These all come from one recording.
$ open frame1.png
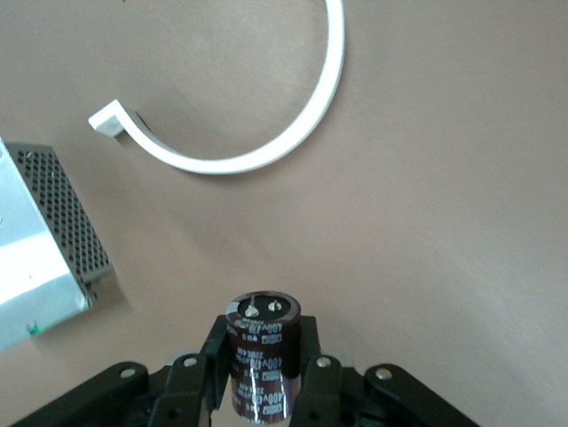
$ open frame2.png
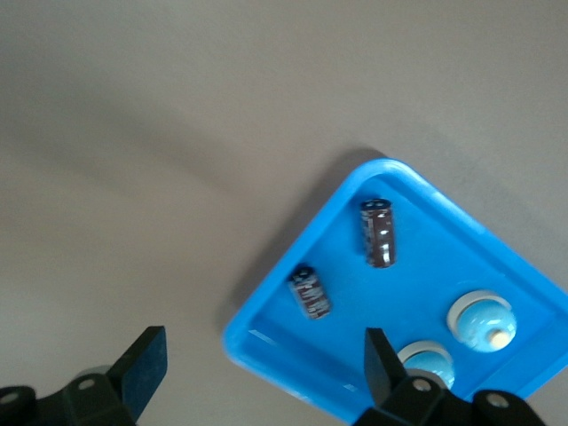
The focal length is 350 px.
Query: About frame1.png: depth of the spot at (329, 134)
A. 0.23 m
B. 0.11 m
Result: A.
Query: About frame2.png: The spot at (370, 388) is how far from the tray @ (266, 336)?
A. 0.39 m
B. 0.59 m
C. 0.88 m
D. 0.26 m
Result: D.
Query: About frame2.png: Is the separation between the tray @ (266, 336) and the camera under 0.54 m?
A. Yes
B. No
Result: A.
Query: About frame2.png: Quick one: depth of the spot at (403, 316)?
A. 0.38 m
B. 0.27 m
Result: A.
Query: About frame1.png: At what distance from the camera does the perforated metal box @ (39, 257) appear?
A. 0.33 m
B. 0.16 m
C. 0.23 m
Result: C.
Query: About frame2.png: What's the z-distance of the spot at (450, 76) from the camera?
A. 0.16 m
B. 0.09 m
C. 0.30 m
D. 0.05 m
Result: C.
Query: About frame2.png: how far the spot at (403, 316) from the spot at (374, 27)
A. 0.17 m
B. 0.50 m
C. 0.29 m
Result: C.
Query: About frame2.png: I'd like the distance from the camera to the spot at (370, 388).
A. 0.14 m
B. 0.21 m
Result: A.
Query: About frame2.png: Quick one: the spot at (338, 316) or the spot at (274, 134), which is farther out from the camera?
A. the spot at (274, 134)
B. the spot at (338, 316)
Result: B.
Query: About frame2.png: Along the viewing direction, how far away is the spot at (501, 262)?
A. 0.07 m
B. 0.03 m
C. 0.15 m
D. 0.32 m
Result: D.
